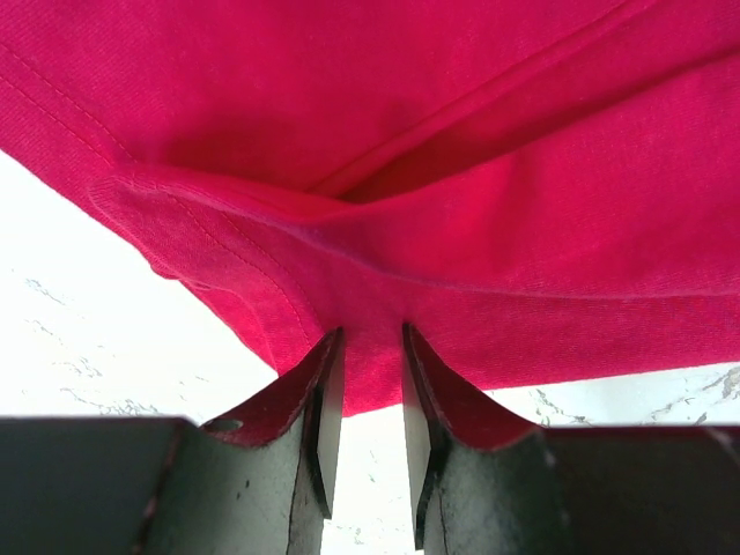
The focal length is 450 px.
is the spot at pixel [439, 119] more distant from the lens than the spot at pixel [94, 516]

yes

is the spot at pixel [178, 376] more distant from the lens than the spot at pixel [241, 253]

yes

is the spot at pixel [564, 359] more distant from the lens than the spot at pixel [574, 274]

yes

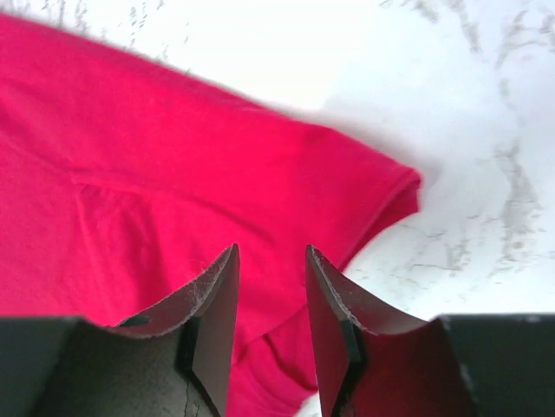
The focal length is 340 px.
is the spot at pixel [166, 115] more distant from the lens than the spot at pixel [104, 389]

yes

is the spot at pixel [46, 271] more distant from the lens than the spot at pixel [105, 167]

yes

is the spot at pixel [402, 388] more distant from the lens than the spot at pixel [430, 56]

no

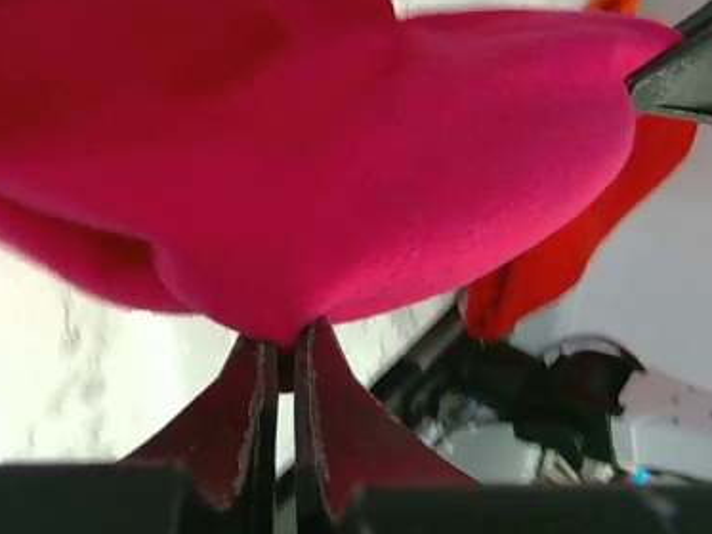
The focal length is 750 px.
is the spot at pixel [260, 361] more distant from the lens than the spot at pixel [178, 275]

no

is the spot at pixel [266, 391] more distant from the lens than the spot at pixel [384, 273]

no

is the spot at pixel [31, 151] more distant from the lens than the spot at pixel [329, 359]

yes

